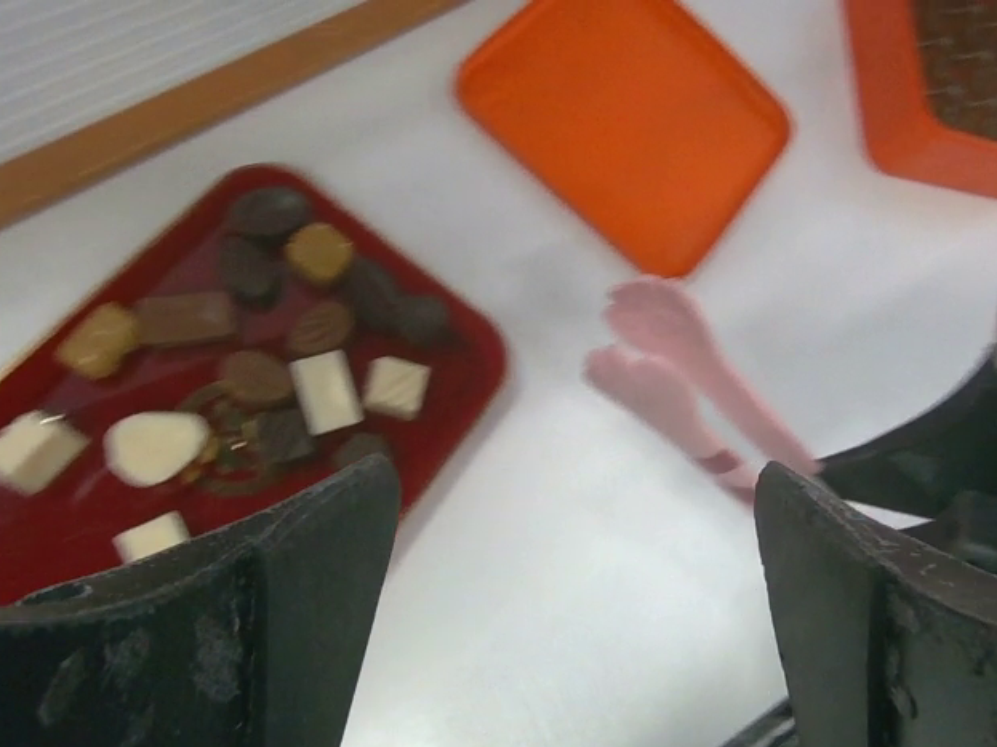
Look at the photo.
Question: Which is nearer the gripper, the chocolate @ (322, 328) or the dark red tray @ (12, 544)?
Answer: Closest is the chocolate.

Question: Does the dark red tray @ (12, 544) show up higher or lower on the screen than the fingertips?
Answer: In the photo, the dark red tray @ (12, 544) appears lower than the fingertips.

